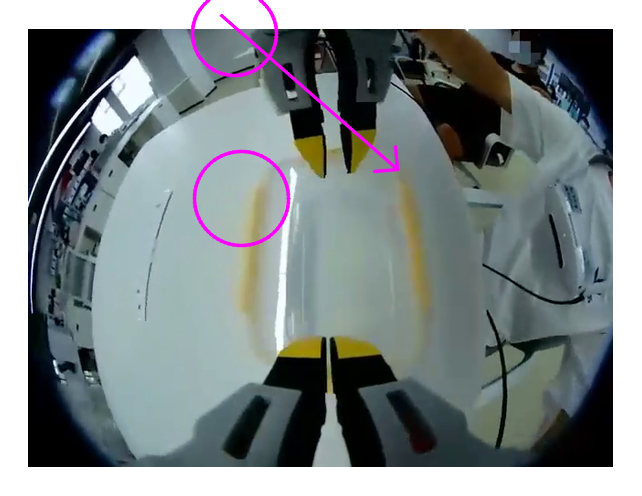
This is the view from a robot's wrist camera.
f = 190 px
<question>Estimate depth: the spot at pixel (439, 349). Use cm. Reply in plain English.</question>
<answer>From the lens, the spot at pixel (439, 349) is about 17.2 cm away.</answer>
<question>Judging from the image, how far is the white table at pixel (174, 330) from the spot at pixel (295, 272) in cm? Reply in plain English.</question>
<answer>Straight-line distance, the white table at pixel (174, 330) to the spot at pixel (295, 272): 23.5 cm.</answer>
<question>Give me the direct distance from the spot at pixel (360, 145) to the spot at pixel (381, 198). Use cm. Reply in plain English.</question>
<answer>The segment joining the spot at pixel (360, 145) and the spot at pixel (381, 198) has a length of 12.2 cm.</answer>
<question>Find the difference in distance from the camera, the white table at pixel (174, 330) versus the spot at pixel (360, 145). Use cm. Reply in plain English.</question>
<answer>The additional distance from the camera to the white table at pixel (174, 330), beyond the spot at pixel (360, 145), is 8.8 cm.</answer>
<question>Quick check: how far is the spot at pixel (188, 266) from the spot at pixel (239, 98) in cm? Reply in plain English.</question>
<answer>From the spot at pixel (188, 266) to the spot at pixel (239, 98) it is 55.4 cm.</answer>
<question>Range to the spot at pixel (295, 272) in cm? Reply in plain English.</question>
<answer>Relative to the camera, the spot at pixel (295, 272) sits at a depth of 22.6 cm.</answer>
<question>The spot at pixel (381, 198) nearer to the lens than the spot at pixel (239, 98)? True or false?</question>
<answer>True.</answer>
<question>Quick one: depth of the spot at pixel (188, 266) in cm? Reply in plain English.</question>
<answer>Seen from the camera, the spot at pixel (188, 266) lies at a depth of 25.2 cm.</answer>
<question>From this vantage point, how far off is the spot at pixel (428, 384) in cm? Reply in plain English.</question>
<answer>The distance between the lens and the spot at pixel (428, 384) is 15.9 cm.</answer>
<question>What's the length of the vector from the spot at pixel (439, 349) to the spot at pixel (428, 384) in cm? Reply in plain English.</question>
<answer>The spot at pixel (439, 349) and the spot at pixel (428, 384) sit about 4.5 cm from each other.</answer>
